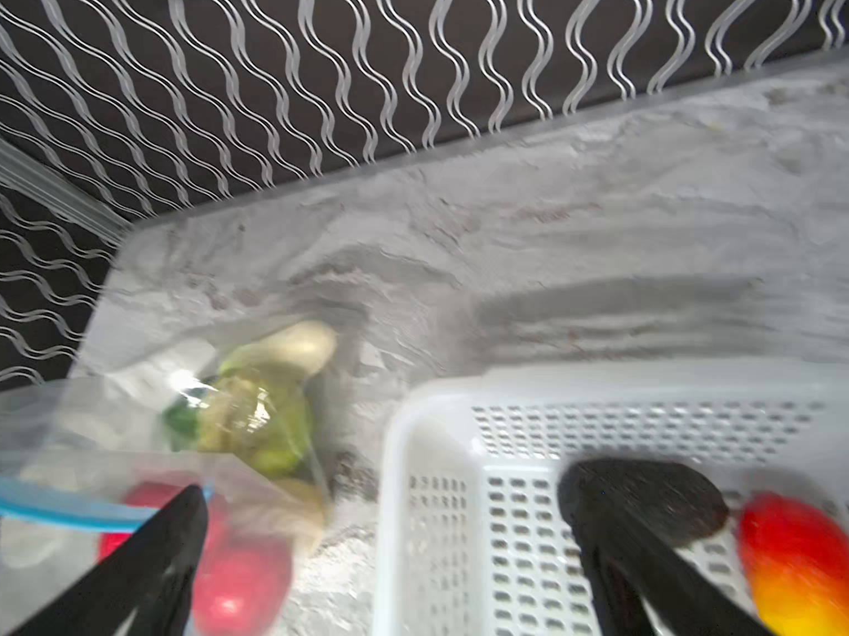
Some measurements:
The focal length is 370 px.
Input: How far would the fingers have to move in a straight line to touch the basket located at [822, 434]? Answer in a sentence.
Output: The basket is located 23.6 centimetres from the end effector's fingertips.
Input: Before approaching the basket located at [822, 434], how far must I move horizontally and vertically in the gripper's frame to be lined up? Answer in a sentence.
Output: In the gripper's frame, pointing the fingers straight at the basket located at [822, 434] calls for a shift of 21.8 centimetres to the right and 5.6 centimetres down.
